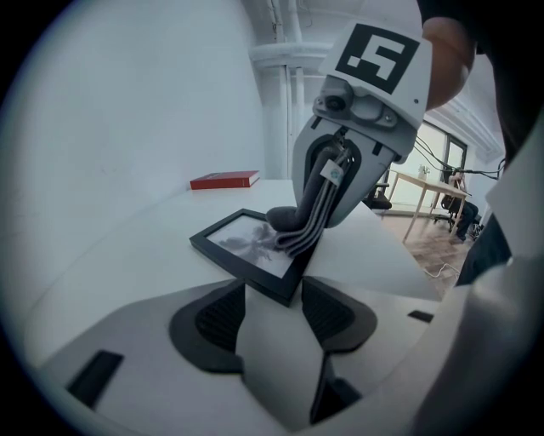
- Can you tell how far the cloth near x=284, y=223 is from the camera?
- about 136 millimeters
- The spot at pixel x=256, y=274 vs the spot at pixel x=228, y=103: is the first one farther from the camera? (Y/N)
- N
- What depth would a depth sensor at the camera report for the spot at pixel x=190, y=287?
- about 109 millimeters
- What's the range from the camera to the spot at pixel x=287, y=208?
- about 141 millimeters
- Give the depth of the spot at pixel x=297, y=295 relative to the camera.
- about 103 millimeters
- depth of the spot at pixel x=233, y=249
- about 153 millimeters
- Tell me the distance from the camera to the spot at pixel x=278, y=174.
- about 1855 millimeters
